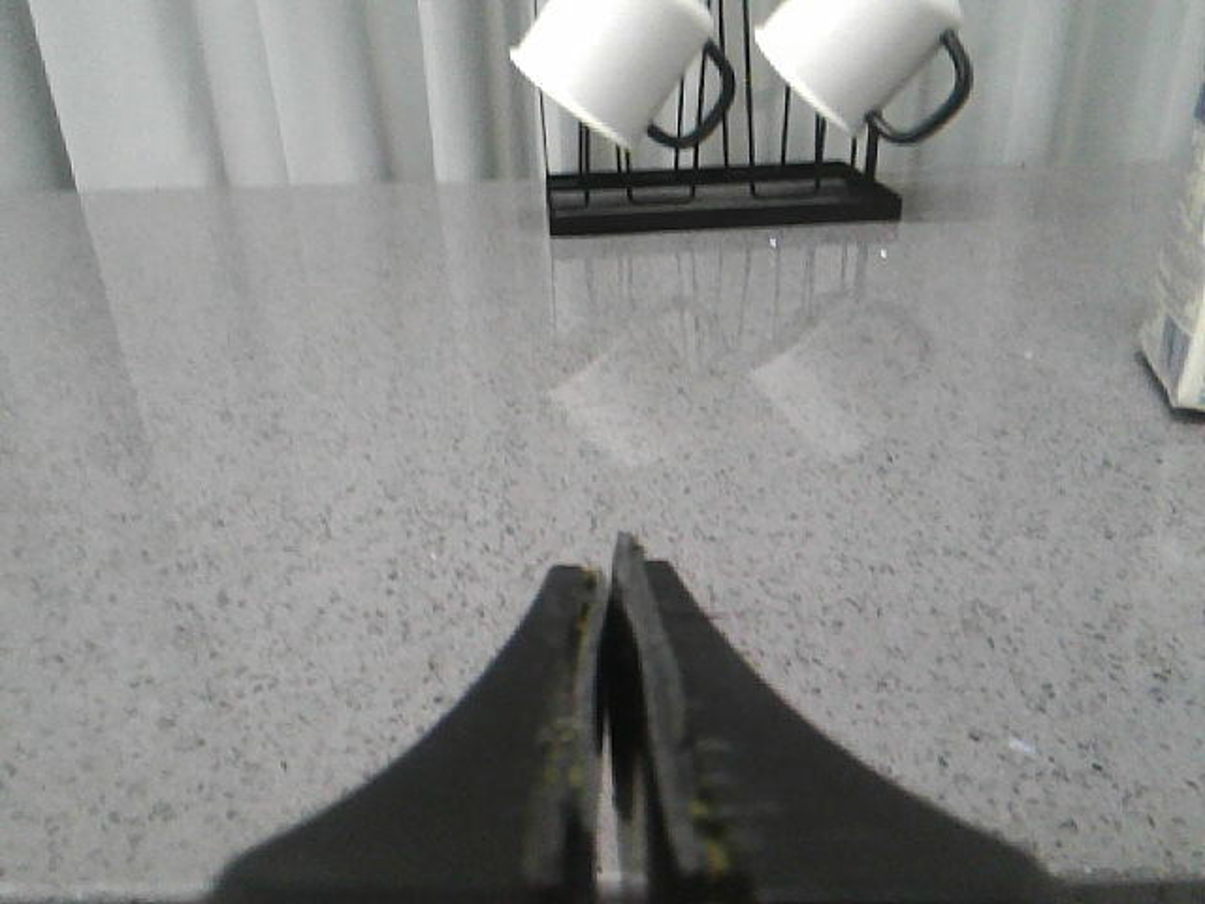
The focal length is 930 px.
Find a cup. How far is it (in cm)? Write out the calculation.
Position in the image: (848, 55)
Edges: (778, 71), (972, 71)
Apparent size = 972 - 778 = 194 px
Real size ~ 10.8 cm
Depth = focal length * real size / apparent size = 930 * 10.8 / 194 = 51.8 cm
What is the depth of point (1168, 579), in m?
0.247
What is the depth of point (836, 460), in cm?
31.1
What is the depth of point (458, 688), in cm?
21.6
